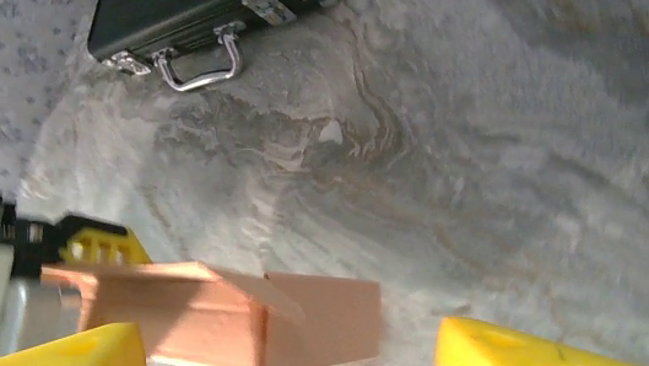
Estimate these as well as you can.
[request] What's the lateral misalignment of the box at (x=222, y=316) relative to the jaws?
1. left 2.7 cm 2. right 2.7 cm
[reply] 1.
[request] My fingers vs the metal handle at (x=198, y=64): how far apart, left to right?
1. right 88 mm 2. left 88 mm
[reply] 2.
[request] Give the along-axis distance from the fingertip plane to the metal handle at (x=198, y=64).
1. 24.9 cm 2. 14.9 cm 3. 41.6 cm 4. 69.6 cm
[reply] 3.
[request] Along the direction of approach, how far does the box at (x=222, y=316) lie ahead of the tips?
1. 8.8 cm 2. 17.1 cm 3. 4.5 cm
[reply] 1.
